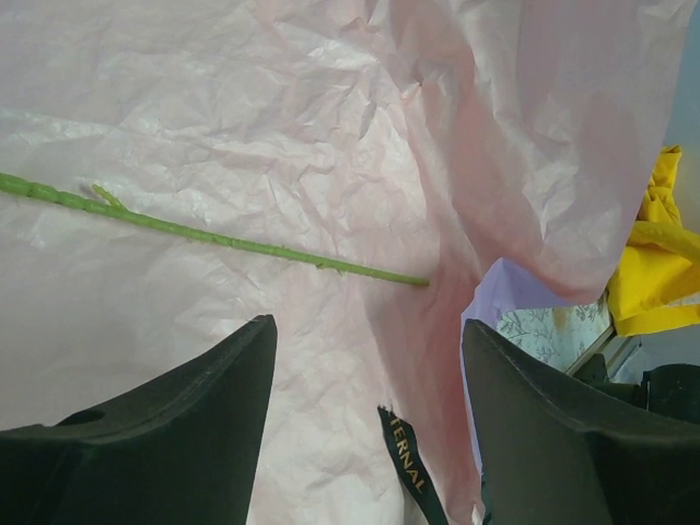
As far as I can tell, the surface at [620, 97] is 11.6 inches from the camera.
Between the surface at [264, 60] and the surface at [634, 359], the more distant from the lens is the surface at [634, 359].
A string stretched from the surface at [264, 60] to the surface at [8, 365] would measure 7.6 inches.
